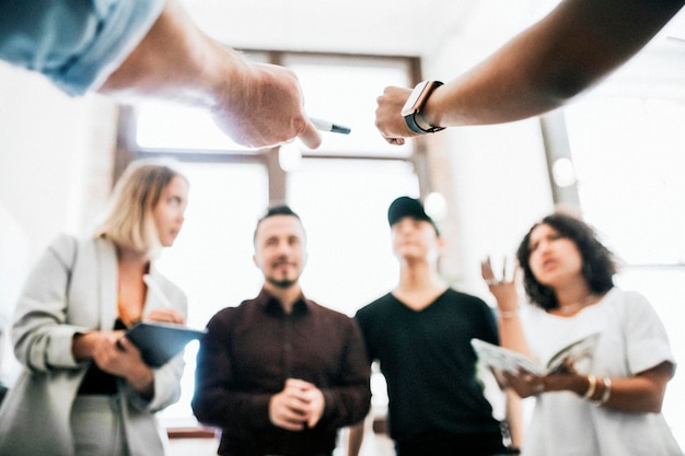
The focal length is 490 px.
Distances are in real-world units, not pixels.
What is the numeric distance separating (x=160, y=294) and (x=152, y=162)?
601mm

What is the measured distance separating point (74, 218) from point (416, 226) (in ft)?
7.95

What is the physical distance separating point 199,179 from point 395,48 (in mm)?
2181

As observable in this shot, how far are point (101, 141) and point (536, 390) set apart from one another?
3.45 meters

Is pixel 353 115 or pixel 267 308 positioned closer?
pixel 267 308

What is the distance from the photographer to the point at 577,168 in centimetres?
366

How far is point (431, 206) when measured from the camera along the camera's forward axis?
11.7 feet

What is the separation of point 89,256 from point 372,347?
1.15 metres

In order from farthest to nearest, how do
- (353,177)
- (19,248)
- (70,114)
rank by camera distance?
(353,177) → (70,114) → (19,248)

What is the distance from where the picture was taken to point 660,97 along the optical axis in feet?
12.9

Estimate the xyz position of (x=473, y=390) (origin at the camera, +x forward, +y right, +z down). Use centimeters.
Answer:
(193, 52, 65)

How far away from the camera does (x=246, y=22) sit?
4145mm

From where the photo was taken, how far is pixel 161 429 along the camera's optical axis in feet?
5.59

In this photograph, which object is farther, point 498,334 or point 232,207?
point 232,207

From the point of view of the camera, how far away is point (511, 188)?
3.65 metres

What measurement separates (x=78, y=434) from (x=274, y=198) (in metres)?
2.62

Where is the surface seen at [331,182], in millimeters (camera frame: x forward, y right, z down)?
(4102, -97, -388)

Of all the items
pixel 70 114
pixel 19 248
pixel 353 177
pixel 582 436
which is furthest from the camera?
pixel 353 177

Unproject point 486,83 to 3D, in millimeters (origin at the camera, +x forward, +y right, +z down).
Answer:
(910, 270, -271)

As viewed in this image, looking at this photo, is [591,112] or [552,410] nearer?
[552,410]

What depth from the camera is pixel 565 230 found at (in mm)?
2279

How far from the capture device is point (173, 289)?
1.88 m

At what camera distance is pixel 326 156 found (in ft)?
13.6
